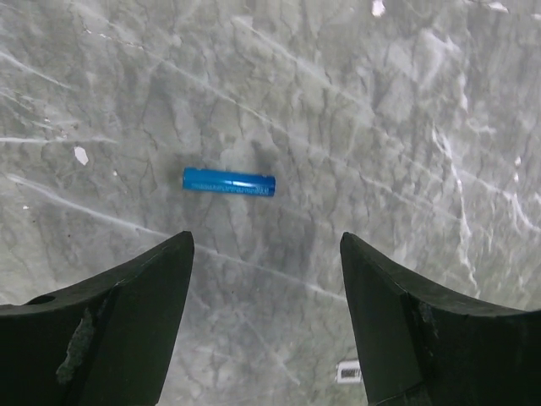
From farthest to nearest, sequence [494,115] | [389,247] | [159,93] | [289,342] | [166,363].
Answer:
1. [289,342]
2. [389,247]
3. [494,115]
4. [159,93]
5. [166,363]

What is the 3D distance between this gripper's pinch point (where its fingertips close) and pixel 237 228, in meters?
0.03

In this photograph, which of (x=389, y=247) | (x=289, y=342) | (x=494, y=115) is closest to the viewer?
(x=494, y=115)

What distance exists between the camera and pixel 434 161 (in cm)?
17.7

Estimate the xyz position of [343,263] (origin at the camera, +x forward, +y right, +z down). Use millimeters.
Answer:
(146, 29, 27)

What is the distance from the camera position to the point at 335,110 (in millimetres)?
156

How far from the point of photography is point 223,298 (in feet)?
0.65

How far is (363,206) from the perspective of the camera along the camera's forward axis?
18.4cm

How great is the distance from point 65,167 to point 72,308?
0.10m

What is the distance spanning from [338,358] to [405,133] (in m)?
0.17

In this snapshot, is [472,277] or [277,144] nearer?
[277,144]

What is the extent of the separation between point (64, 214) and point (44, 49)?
7.2 cm

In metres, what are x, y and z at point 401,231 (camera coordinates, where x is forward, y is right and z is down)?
(0.196, 0.073, 0.018)

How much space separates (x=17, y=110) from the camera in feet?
0.44

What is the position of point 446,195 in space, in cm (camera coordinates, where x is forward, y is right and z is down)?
(19.0, 9.7, -0.3)

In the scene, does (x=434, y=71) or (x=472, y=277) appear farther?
(x=472, y=277)

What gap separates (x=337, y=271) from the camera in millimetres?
203

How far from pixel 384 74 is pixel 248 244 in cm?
10.9

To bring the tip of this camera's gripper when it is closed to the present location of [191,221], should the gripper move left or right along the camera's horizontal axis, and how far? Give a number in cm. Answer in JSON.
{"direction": "left", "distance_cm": 3.8}

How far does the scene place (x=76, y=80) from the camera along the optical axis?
0.13 meters

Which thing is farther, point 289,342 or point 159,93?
point 289,342

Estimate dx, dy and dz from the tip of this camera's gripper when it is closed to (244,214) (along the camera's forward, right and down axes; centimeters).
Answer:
(2.4, -1.1, -1.2)

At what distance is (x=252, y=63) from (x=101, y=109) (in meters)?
0.07

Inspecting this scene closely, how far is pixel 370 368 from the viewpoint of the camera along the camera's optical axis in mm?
103

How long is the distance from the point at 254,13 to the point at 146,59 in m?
0.05

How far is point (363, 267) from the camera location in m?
0.11

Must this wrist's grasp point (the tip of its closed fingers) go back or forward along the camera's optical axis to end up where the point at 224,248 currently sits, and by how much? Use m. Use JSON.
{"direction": "forward", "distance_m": 0.032}
